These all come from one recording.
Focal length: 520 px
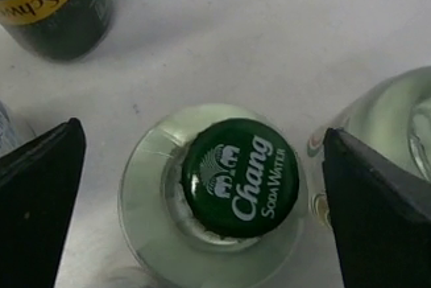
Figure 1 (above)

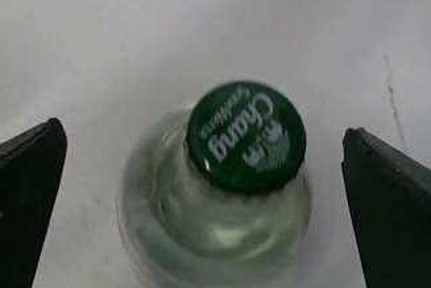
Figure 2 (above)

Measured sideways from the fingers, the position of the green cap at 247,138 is 12 mm to the right.
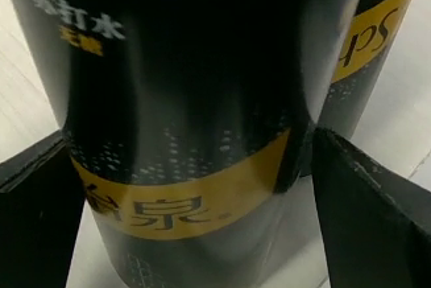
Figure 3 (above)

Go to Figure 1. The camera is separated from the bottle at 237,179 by 113 mm.
